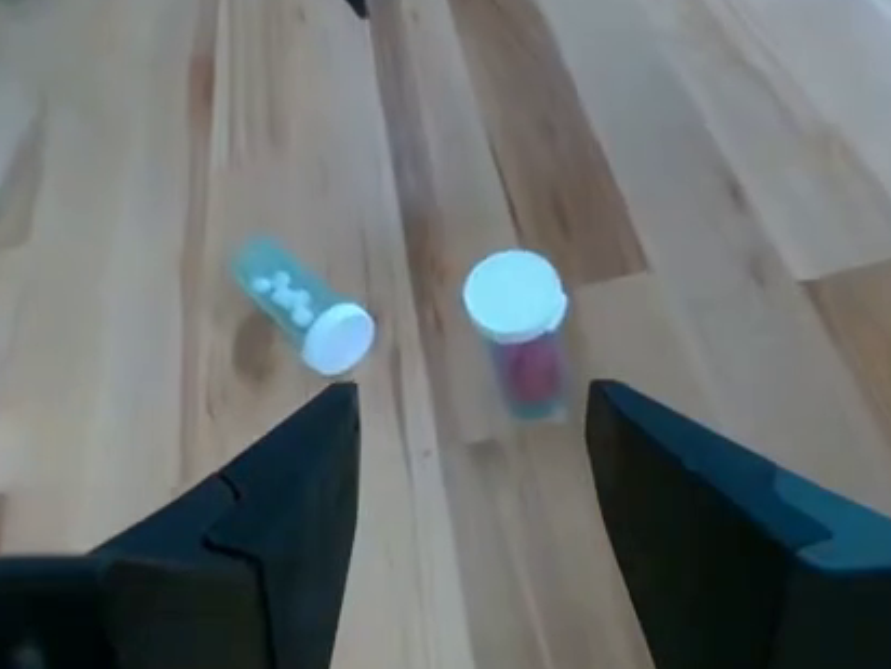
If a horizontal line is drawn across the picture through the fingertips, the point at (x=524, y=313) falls above it.
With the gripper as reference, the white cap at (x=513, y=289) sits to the right.
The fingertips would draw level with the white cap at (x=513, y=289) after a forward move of 8.1 cm.
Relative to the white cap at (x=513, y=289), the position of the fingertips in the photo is lower.
